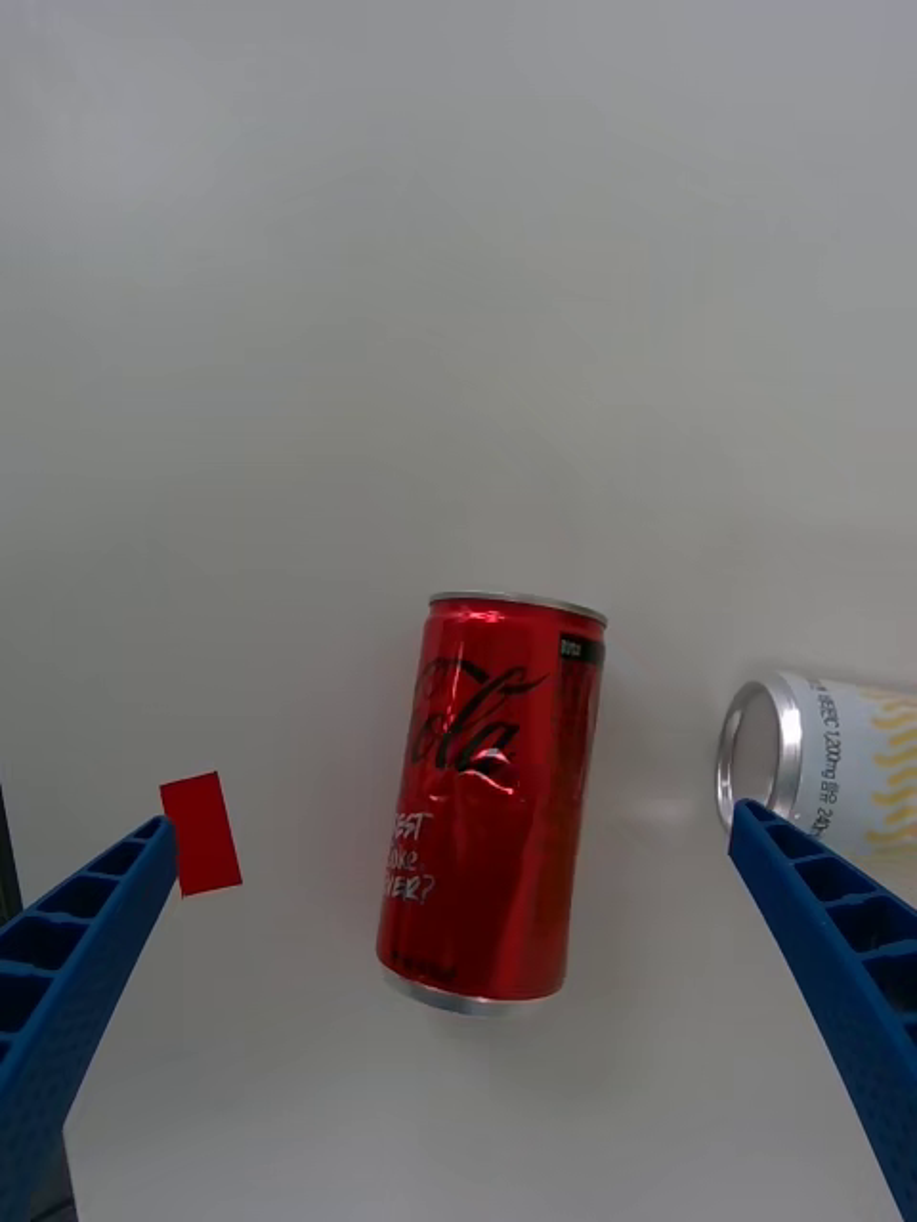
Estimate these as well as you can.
* **the red can length:** 3.9 inches
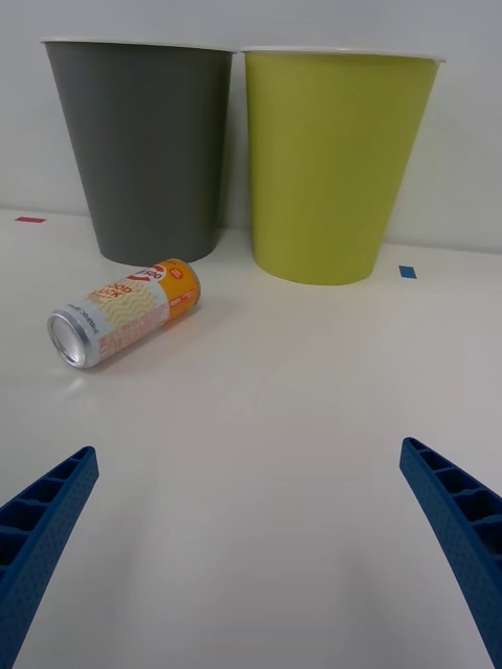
* **the can length:** 5.5 inches
